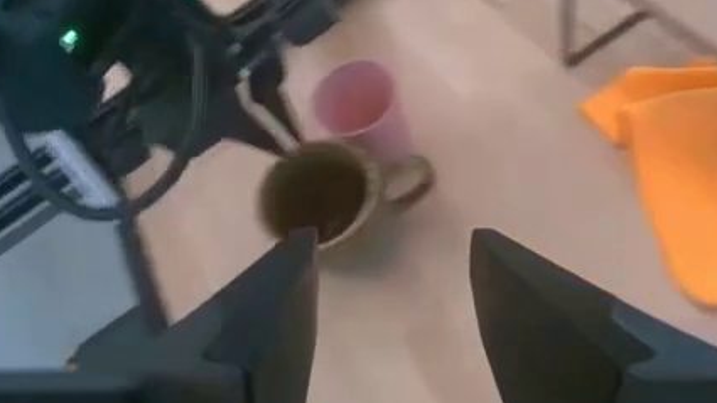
[request] Which of the two, the point at <338, 214> or the point at <130, 49>, is further from the camera?
[reply] point at <338, 214>
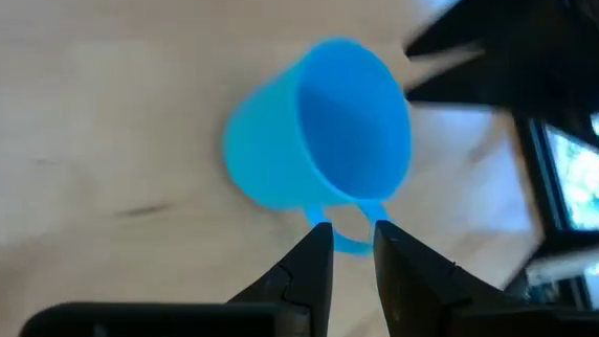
[request] Which of the two, the point at <133, 230> or the point at <320, 1>, is further from the camera?
[reply] point at <320, 1>
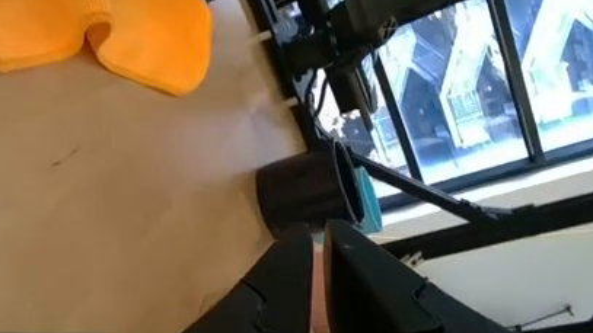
[request] Which of the two, the point at <56, 204> or the point at <391, 111>, is further from the camera?
[reply] point at <391, 111>
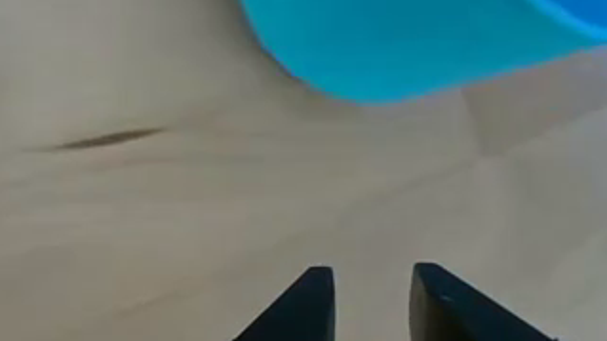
[request] Which of the two, the point at <37, 195> or the point at <558, 254>, is further from the camera?
[reply] point at <558, 254>
